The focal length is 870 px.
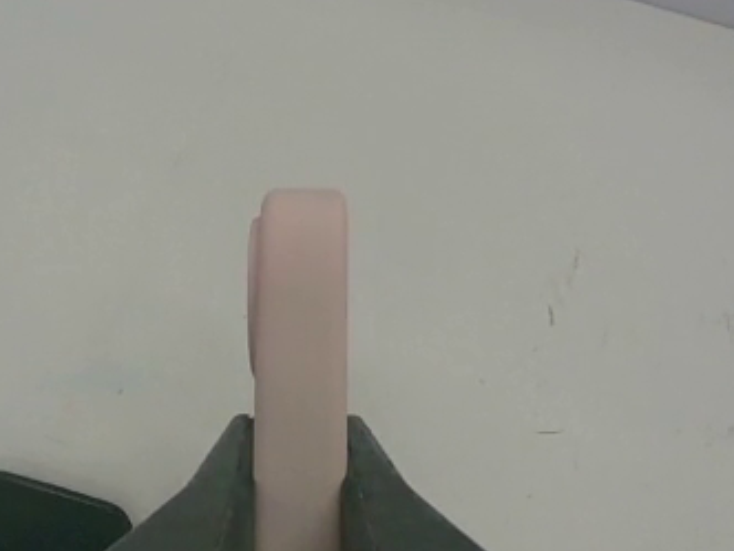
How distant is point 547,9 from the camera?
0.613 meters

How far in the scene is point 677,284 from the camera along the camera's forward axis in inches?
19.27

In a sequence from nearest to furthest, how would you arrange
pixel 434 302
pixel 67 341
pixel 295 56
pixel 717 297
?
1. pixel 67 341
2. pixel 434 302
3. pixel 717 297
4. pixel 295 56

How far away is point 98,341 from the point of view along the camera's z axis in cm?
40.6

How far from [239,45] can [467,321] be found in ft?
0.756

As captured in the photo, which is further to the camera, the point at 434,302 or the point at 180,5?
the point at 180,5

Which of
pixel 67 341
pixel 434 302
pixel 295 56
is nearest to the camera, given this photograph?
pixel 67 341

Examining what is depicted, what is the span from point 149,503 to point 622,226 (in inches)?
12.08

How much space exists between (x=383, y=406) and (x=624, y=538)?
0.412ft

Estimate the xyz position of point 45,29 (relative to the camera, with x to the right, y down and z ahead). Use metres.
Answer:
(-0.195, -0.149, 0.520)

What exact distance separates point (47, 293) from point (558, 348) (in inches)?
10.23

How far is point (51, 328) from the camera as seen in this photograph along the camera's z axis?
0.406 m

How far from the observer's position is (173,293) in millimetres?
429

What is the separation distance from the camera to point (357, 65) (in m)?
0.548

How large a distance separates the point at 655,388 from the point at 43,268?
1.038ft

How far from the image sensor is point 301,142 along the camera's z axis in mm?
502

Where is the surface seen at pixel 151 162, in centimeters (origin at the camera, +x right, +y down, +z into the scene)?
(-11.9, -6.2, 47.5)

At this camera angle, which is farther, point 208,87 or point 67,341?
point 208,87

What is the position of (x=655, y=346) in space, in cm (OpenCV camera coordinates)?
(15.1, 3.8, 46.2)

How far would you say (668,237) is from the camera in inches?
20.00

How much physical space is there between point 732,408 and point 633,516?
0.089 m

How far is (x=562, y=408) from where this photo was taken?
43.0 centimetres
